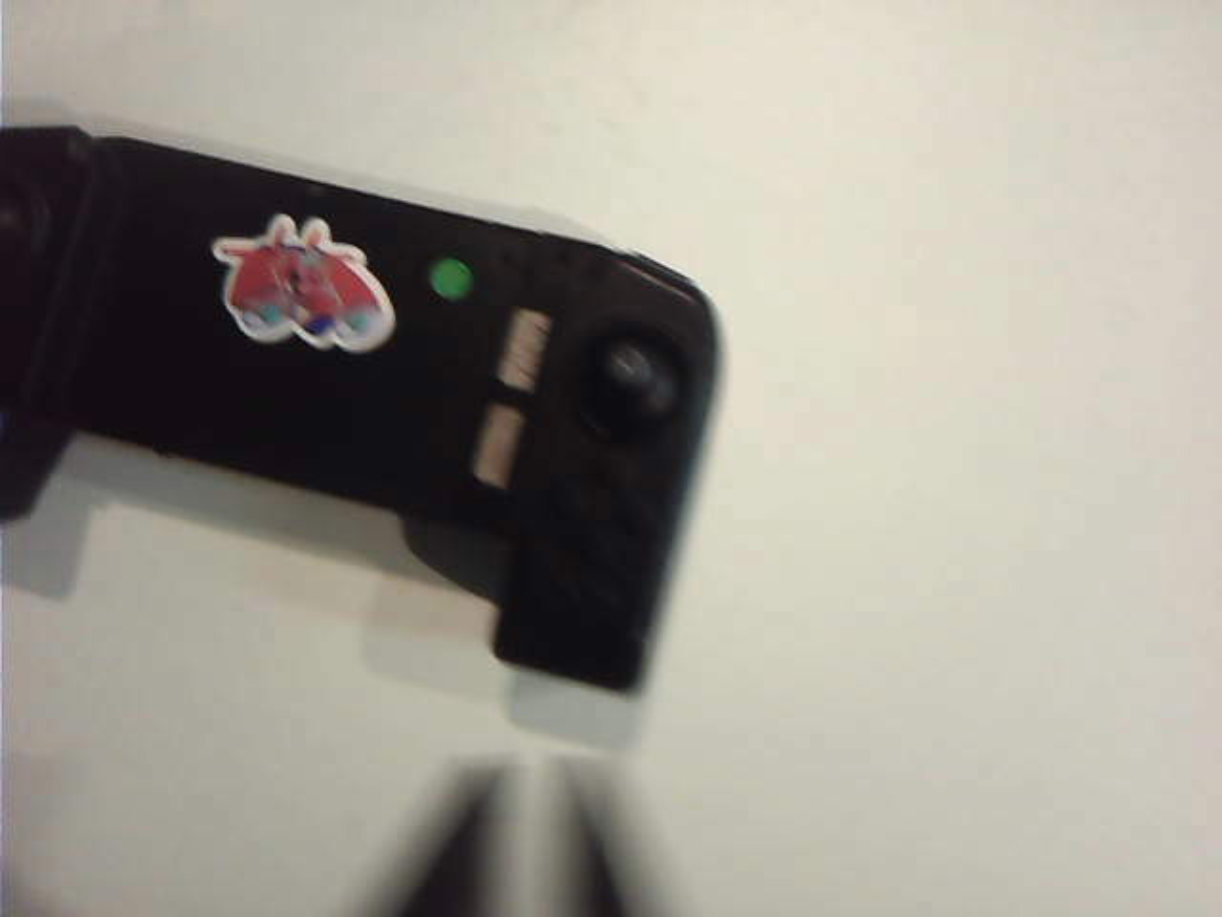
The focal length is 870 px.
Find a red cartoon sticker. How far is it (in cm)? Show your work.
Position in the image: (308, 285)
Edge pixels: (229, 273), (384, 290)
Apparent size = sqrt((384 - 229)^2 + (290 - 273)^2) = 156 px
Actual size ≈ 4.2 cm
Distance from the camera = focal length * actual size / apparent size = 870 * 4.2 / 156 = 23.4 cm
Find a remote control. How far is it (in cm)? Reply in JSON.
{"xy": [485, 377], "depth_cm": 22.3}
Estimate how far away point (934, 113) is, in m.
0.235
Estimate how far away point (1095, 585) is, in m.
0.237
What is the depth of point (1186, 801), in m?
0.236
